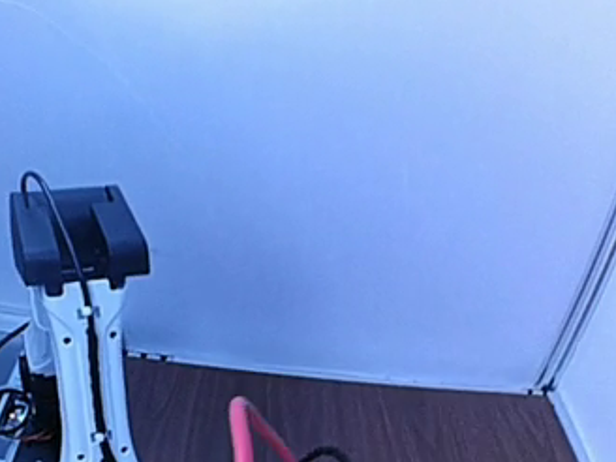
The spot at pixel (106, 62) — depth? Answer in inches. Around 29.2 inches
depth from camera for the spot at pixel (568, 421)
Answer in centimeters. Around 94.0 centimeters
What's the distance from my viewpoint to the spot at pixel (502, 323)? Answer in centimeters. Around 99.3 centimeters
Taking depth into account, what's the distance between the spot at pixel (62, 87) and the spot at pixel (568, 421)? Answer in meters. Around 0.895 meters
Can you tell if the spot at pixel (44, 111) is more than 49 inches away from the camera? No
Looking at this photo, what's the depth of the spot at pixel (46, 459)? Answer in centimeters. Around 67.7 centimeters
